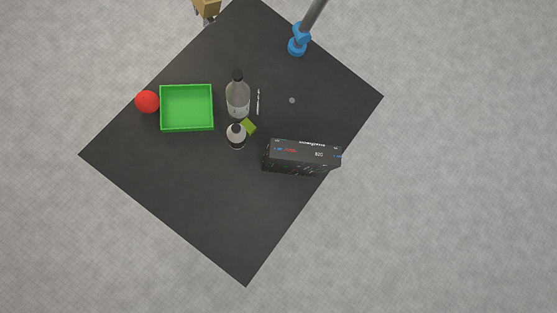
<question>Give me the range from the camera to the bottle located at 237,97.
a) 157 cm
b) 80 cm</question>
<answer>b)</answer>
<question>Is the box located at 300,158 less than 40 cm from the camera?
a) No
b) Yes</question>
<answer>a)</answer>
<question>the tray located at 186,107 or the surface at 378,130 nearer to camera
a) the surface at 378,130
b) the tray located at 186,107</question>
<answer>b)</answer>
